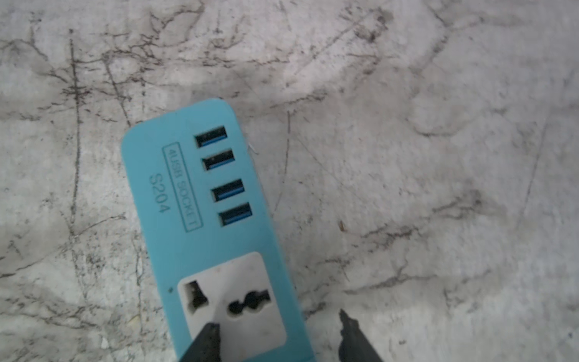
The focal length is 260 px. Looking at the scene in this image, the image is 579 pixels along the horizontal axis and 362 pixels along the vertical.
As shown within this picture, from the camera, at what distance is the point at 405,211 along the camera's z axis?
134 mm

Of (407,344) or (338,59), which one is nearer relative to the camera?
(407,344)

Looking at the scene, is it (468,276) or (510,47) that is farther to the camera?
(510,47)

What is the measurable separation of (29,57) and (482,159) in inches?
9.73

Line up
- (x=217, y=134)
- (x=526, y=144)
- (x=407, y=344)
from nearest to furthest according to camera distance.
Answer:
(x=217, y=134)
(x=407, y=344)
(x=526, y=144)

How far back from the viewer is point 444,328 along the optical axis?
12.6 cm

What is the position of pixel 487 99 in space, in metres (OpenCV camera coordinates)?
(0.109, -0.041, 0.147)

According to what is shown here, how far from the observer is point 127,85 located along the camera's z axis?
13.7cm

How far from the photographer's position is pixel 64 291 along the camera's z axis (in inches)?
4.66

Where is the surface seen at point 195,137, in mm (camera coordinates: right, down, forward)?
(-37, -16, 99)

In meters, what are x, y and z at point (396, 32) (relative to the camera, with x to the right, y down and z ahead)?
(0.060, -0.077, 0.151)

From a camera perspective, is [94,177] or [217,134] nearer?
[217,134]

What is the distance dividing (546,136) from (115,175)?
23.0cm

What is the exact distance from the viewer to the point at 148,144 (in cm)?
9.7

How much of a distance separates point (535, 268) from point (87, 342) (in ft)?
0.734

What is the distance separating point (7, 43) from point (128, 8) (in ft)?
0.217

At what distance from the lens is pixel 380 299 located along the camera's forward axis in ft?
0.414

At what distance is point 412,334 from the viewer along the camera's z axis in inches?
4.89

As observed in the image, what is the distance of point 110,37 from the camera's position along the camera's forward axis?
0.141 meters

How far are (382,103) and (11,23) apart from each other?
0.205 metres

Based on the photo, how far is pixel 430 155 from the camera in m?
0.140

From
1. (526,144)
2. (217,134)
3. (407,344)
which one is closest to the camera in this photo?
(217,134)
